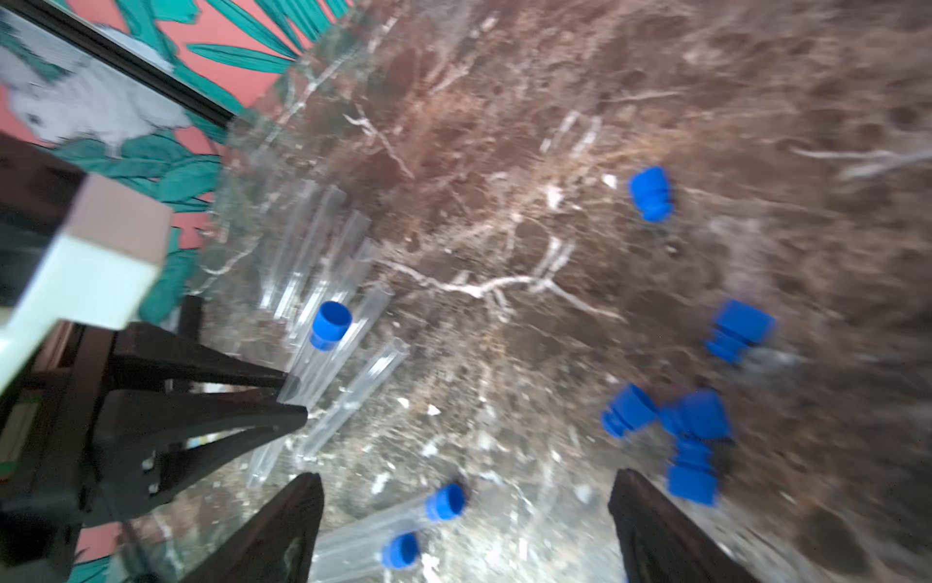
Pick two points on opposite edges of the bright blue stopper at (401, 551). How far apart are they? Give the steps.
Actual span ~ 2.2 cm
Endpoints: (382, 558), (418, 546)
Apparent span = sqrt((418 - 382)**2 + (558 - 546)**2) = 38 px
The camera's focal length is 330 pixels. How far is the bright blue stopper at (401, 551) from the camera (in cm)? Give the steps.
Depth = focal length * actual span / apparent span = 330 * 2.2 / 38 = 19.1 cm
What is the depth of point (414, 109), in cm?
29.4
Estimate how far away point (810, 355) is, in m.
0.12
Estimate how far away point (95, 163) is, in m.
0.55
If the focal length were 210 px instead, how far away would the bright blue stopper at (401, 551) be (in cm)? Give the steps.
Depth = focal length * actual span / apparent span = 210 * 2.2 / 38 = 12.2 cm
